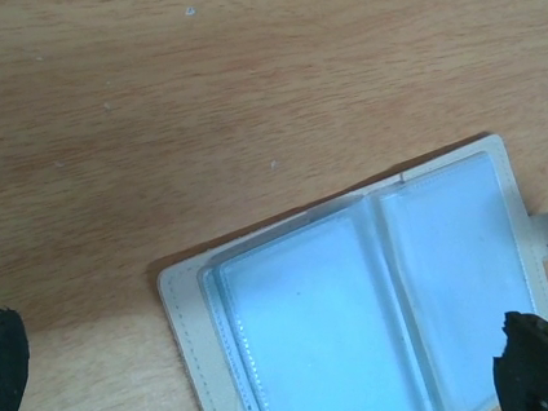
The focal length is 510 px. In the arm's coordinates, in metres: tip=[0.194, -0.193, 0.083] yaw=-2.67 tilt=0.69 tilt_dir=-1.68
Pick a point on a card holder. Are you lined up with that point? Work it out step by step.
Card holder: at (340, 336)
Going straight down, the gripper lands at: (169, 289)
Error right in the image ≈ 0.061 m
Error up in the image ≈ -0.019 m
Image right, in the arm's axes = (cos(yaw), sin(yaw)) = (cos(-2.67), sin(-2.67)) = (-0.891, -0.454)
Image up, in the arm's axes = (-sin(yaw), cos(yaw)) = (0.454, -0.891)
Move = error right * image right + error up * image up = 0.061 * (-0.891, -0.454) + (-0.019) * (0.454, -0.891) = (-0.063, -0.011) m
Goal = tip + move = (0.194, -0.193) + (-0.063, -0.011) = (0.131, -0.204) m
Distance to move = sqrt((-0.063)^2 + (-0.011)^2) = 0.064 m
Lined up (within 0.02 m)? 0.064 >= 0.02, so no
